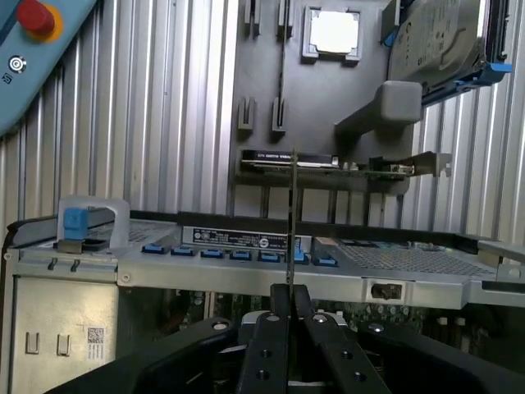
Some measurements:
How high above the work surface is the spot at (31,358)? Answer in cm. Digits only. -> 16.4
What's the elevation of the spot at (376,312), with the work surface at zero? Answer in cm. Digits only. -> 1.9
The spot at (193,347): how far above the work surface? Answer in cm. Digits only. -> 28.3
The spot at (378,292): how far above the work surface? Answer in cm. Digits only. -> 16.9
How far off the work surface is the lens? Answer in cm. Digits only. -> 37.2
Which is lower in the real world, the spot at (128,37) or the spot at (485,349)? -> spot at (128,37)
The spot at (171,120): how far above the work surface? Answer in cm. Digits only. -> 0.0
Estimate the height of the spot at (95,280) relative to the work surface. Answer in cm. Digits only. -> 16.5
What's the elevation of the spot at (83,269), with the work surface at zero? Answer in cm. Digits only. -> 16.7
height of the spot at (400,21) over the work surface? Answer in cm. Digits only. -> 3.7
